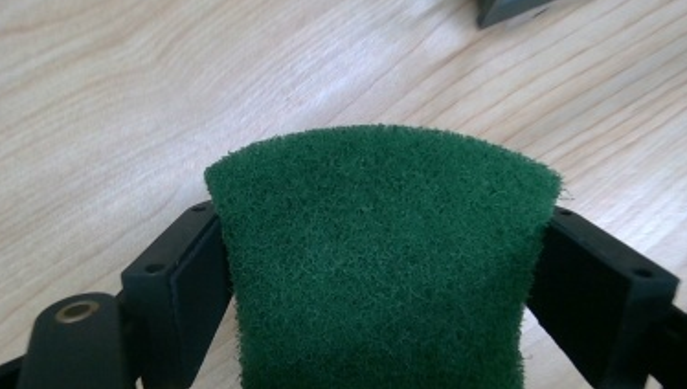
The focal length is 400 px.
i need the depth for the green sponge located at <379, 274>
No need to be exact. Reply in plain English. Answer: 0.08 metres or so.
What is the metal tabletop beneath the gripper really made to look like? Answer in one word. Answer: Wood
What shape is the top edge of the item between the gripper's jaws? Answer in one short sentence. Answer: Its top edge curves gently upward in an arc.
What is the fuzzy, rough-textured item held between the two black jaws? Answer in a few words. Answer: A scouring pad
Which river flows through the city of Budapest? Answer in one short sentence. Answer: The Danube flows through Budapest.
